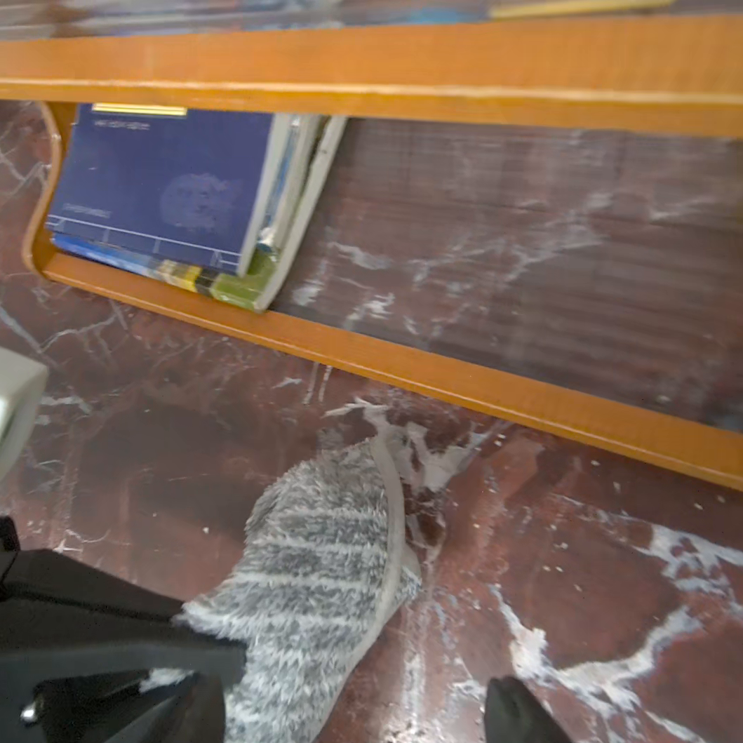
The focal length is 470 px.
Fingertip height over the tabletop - 16 centimetres
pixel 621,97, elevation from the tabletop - 16 centimetres
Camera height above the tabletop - 26 centimetres
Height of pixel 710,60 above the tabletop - 16 centimetres
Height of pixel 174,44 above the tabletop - 16 centimetres
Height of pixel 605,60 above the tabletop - 16 centimetres
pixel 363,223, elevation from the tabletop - 0 centimetres
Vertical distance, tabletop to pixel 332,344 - 2 centimetres
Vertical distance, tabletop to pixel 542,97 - 16 centimetres
